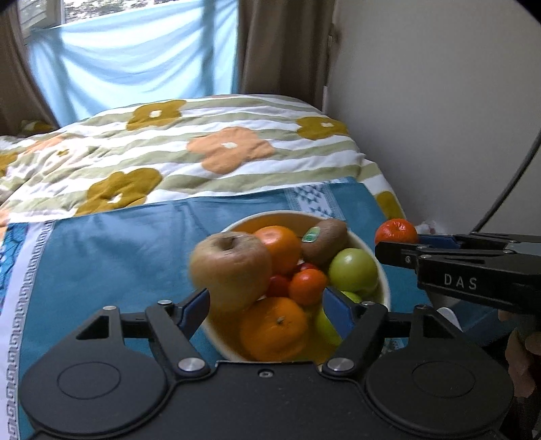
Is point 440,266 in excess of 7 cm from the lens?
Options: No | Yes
Yes
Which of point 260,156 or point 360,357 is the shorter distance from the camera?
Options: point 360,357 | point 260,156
point 360,357
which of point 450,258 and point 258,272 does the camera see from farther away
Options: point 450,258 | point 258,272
point 258,272
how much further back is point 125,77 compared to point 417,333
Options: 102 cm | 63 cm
102 cm
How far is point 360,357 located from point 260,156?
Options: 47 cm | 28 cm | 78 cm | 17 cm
78 cm
